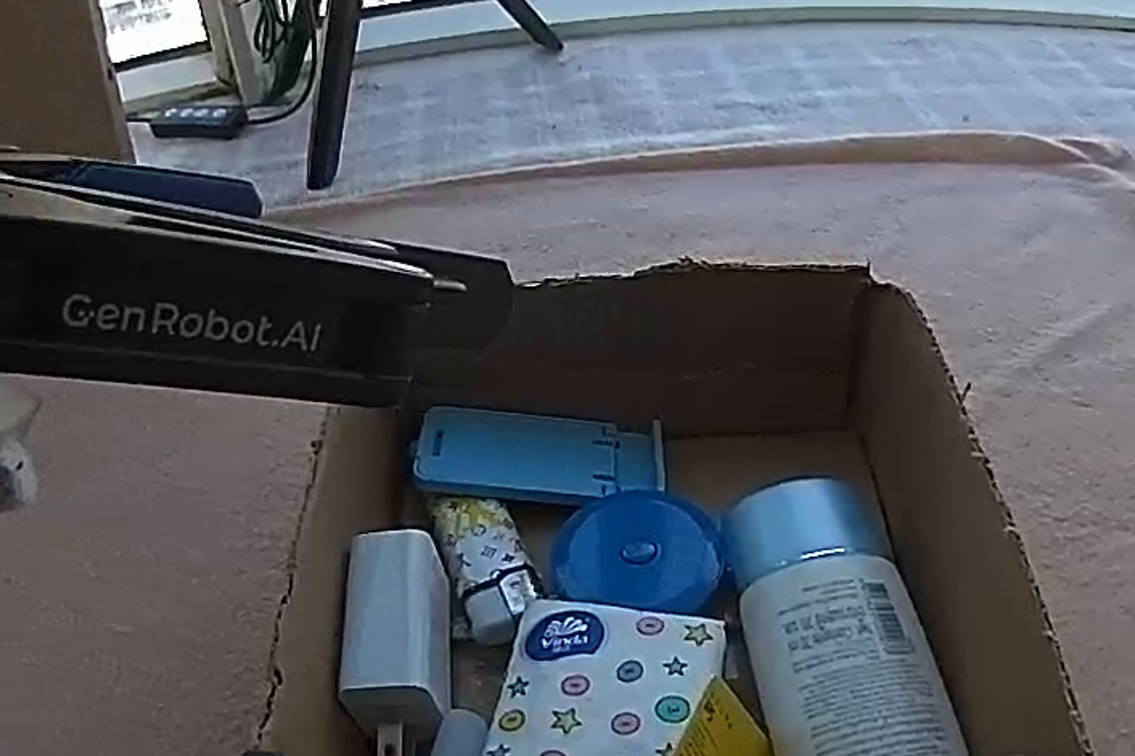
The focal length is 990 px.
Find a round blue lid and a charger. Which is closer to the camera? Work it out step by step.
Round blue lid: at (647, 550), depth ≈ 28.2 cm
Charger: at (397, 579), depth ≈ 25.2 cm
Comparison: 25.2 < 28.2
Closer to the camera: charger
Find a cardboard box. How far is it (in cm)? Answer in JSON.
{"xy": [807, 369], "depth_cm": 32.0}
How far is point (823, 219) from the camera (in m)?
0.43
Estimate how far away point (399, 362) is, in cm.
13.0
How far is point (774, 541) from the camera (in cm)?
26.5
